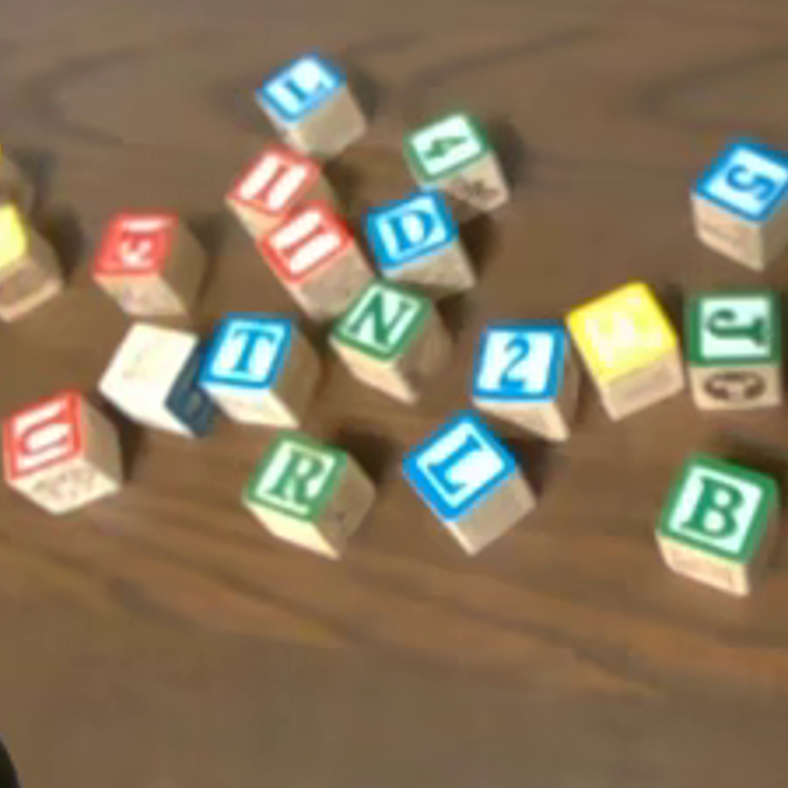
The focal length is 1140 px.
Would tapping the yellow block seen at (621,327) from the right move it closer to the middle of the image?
yes

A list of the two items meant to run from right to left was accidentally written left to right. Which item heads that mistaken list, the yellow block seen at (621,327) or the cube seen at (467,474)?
the cube

